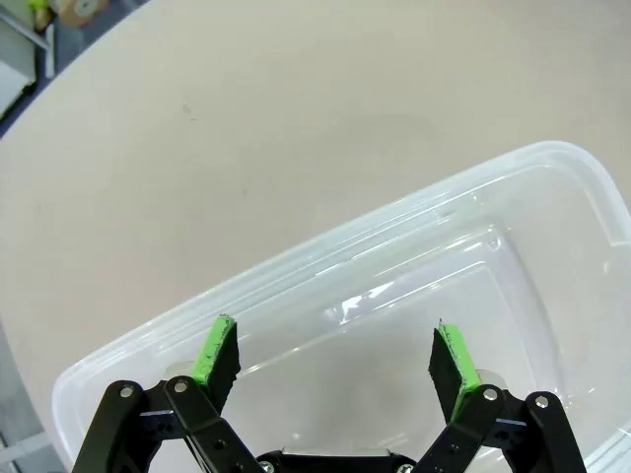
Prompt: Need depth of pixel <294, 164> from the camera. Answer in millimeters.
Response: approximately 254 mm

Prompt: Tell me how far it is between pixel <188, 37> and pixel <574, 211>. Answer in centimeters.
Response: approximately 36.3 cm

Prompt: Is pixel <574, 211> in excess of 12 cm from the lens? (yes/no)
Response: yes

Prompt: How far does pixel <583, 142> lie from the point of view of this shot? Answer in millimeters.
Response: approximately 223 mm

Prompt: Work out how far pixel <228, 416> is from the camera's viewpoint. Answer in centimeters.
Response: approximately 24.2 cm

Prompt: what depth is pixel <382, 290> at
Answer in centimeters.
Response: approximately 23.6 cm

